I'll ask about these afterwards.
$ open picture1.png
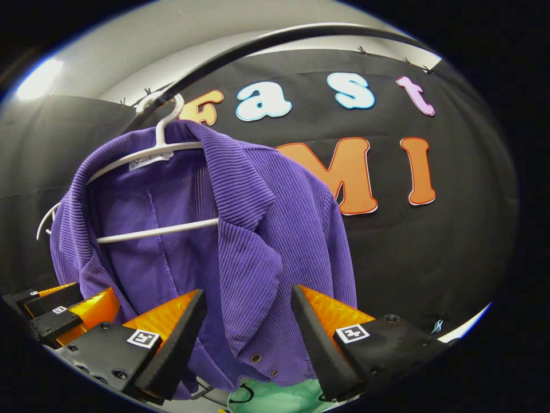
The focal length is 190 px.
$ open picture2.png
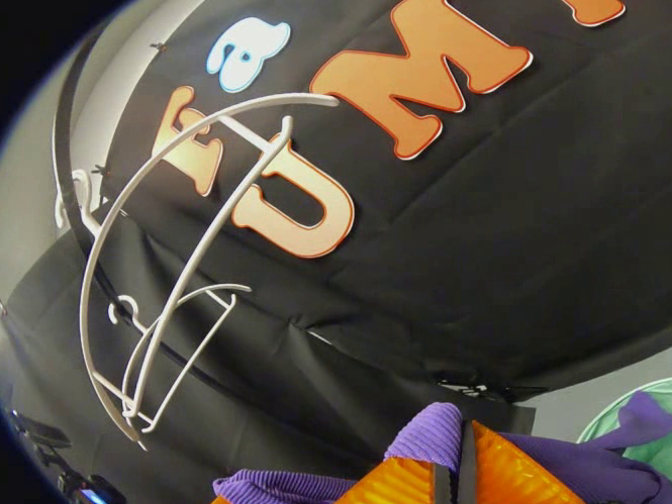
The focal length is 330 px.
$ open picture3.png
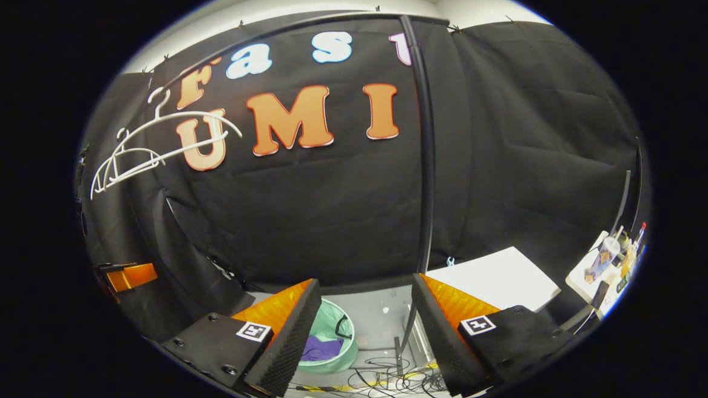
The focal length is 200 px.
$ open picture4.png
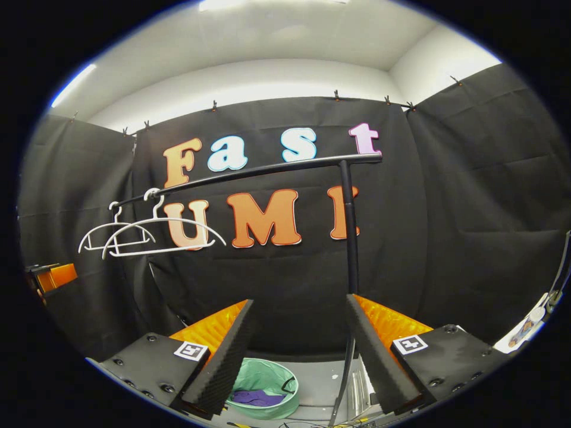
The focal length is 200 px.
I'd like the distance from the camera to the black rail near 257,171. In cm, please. 38.1 cm.
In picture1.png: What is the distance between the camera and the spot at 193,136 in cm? I'd say 17.9 cm.
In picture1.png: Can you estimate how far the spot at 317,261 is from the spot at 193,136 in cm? Close to 22.9 cm.
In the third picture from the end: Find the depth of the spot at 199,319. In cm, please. About 104.5 cm.
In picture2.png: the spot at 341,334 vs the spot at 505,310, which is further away The spot at 341,334, it's more distant.
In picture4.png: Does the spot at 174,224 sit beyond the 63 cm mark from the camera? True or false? true
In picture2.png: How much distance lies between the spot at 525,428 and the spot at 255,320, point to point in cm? Roughly 121.4 cm in a straight line.
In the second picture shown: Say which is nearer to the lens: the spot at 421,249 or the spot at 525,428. The spot at 421,249 sits closer.
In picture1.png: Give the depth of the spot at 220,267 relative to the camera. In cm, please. Maybe 19.3 cm.
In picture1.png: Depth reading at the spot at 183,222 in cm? Maybe 19.8 cm.
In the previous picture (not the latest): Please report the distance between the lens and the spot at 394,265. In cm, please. Around 126.9 cm.
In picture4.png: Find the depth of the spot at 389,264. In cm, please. It's about 98.1 cm away.
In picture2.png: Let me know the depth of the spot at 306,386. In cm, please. I'd estimate 103.6 cm.
